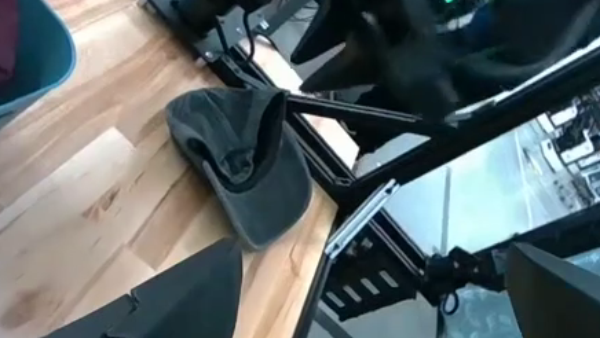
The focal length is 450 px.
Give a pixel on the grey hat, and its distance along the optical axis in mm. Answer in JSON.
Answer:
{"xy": [242, 157], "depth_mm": 611}

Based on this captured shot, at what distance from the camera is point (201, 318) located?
8.0cm

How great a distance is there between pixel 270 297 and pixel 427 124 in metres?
0.325

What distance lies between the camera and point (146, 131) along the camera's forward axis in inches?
21.27

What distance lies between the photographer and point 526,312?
0.300 feet

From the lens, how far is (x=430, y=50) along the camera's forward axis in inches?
10.82

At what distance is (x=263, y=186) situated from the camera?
61.9cm

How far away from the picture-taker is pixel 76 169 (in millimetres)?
458

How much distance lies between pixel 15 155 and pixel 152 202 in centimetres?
12.9

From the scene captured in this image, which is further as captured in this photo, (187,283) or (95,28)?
(95,28)

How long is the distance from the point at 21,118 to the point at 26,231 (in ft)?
0.364

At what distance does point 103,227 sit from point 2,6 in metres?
0.202

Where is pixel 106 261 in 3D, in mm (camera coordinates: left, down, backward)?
(180, 88, -437)

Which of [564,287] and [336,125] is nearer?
[564,287]

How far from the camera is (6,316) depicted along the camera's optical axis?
363mm

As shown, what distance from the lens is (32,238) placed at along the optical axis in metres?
0.402

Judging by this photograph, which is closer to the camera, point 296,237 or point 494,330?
point 296,237

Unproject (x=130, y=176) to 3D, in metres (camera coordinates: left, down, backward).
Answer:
(0.179, 0.009, -0.496)
